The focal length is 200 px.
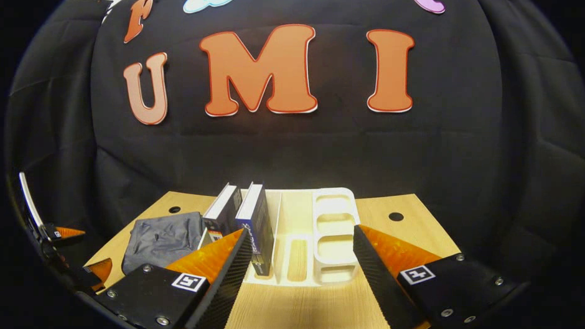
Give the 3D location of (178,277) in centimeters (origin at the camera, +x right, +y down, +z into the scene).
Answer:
(-5.6, 6.6, 7.3)

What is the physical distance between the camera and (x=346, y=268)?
0.367m

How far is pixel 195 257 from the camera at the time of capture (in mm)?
103

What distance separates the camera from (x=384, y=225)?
0.570 meters

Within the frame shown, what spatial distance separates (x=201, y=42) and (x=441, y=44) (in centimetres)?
79.5

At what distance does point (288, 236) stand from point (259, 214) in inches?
8.75

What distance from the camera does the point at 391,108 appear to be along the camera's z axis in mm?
542

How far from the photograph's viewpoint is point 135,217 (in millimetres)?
733

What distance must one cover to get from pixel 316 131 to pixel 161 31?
71.8 centimetres

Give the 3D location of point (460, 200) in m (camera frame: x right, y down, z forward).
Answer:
(0.775, 0.216, 0.672)

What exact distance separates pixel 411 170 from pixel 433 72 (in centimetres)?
40.5

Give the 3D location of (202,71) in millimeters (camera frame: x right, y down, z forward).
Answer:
(-291, -332, 527)

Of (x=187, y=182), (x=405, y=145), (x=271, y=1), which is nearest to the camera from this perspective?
(x=271, y=1)

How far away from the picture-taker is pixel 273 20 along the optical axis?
0.436 meters

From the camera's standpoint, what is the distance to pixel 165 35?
45.7 cm

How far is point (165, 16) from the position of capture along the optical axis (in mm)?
413

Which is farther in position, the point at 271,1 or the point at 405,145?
the point at 405,145

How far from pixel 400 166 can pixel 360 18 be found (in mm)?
577

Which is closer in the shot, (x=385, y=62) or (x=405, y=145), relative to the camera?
(x=385, y=62)

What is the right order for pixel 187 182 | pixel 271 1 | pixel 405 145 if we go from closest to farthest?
pixel 271 1
pixel 405 145
pixel 187 182

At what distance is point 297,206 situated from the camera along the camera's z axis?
549 millimetres

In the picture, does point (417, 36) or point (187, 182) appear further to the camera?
point (187, 182)

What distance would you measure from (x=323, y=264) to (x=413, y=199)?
53.0 centimetres
